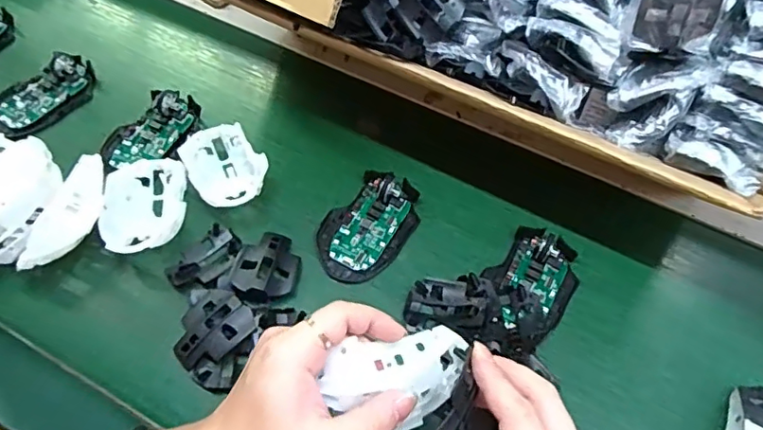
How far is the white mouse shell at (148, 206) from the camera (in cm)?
49.4
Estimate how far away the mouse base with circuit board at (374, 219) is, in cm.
50.0
